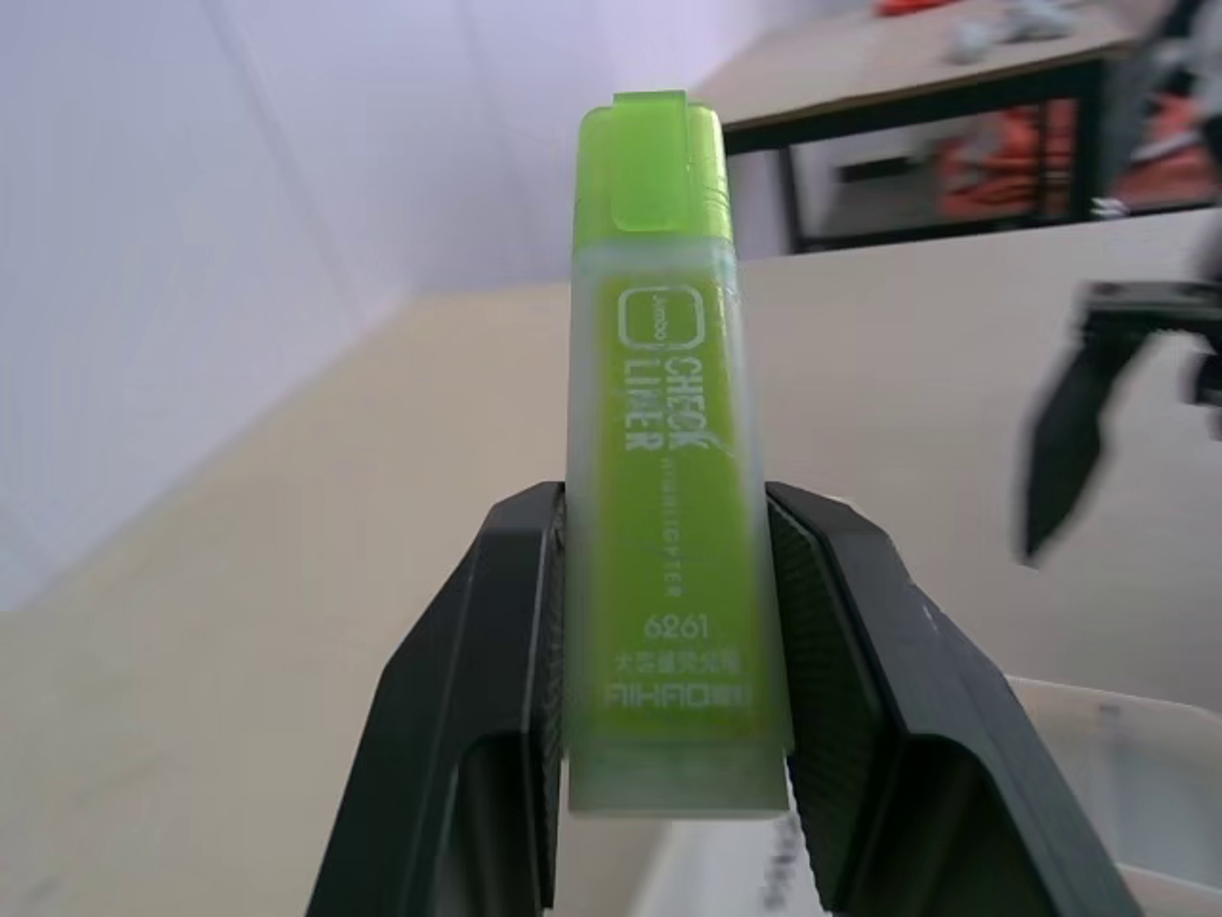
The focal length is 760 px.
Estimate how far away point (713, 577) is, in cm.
8.1
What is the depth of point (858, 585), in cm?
6.9
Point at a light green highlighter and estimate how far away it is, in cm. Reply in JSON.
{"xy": [676, 717], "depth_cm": 7.6}
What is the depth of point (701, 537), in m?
0.08
